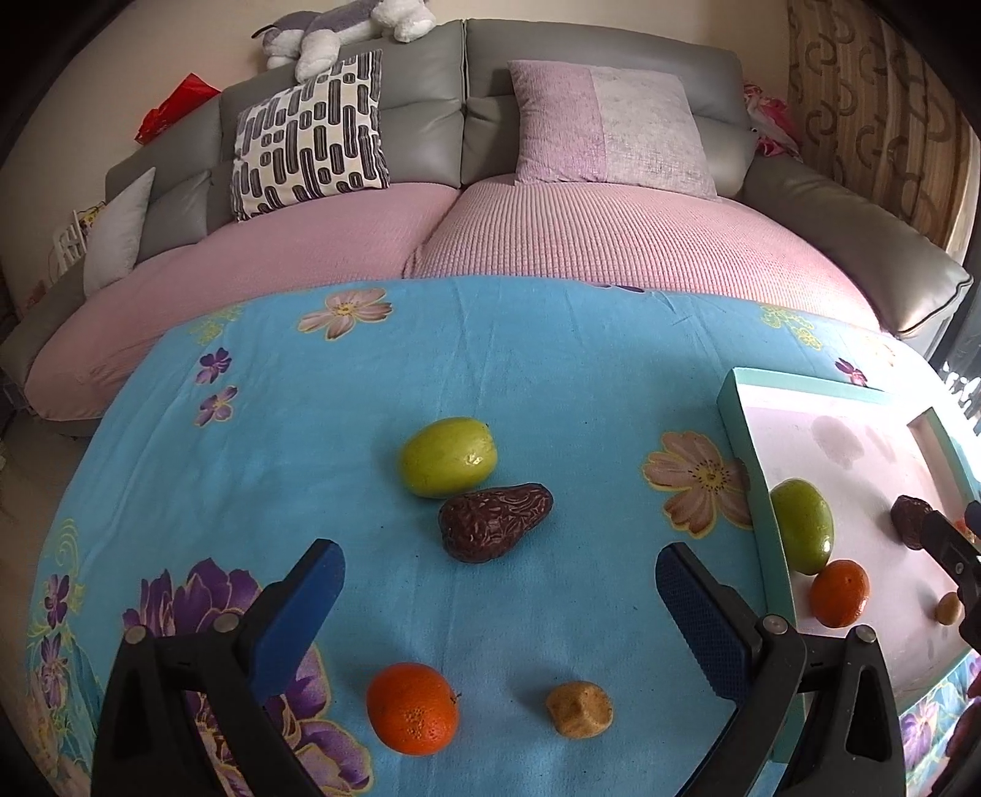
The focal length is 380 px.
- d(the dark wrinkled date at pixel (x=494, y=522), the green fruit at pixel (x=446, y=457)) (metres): 0.039
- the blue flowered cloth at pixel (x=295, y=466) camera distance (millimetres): 203
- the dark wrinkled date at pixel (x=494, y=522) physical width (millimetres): 30
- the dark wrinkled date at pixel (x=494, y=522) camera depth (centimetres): 15.7
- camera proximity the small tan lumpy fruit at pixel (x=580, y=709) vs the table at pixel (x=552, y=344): small tan lumpy fruit
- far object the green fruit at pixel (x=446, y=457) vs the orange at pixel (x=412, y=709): green fruit
